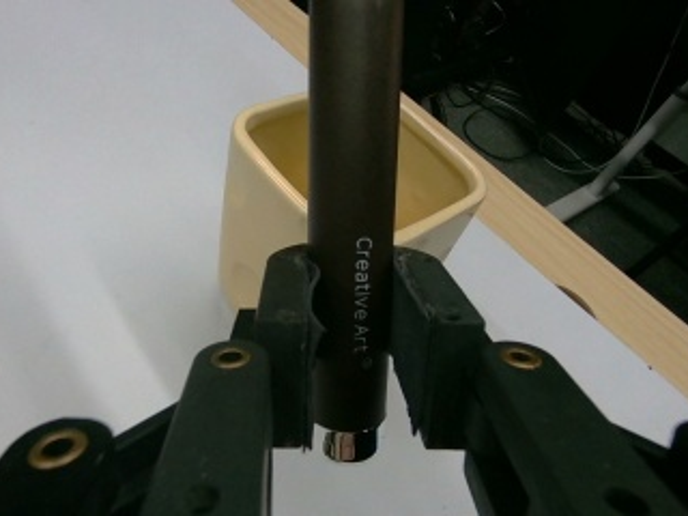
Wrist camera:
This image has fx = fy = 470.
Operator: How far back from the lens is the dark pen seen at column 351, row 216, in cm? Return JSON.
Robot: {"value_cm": 8.5}
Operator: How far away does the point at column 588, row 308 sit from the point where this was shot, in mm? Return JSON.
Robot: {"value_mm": 351}
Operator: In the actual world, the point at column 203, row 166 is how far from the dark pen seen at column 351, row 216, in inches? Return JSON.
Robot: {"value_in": 9.7}
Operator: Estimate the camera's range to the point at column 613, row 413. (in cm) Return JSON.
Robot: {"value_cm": 26.7}
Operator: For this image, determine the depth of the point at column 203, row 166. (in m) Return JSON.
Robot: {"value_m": 0.305}
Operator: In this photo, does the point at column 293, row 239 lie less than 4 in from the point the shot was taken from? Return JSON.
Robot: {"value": false}
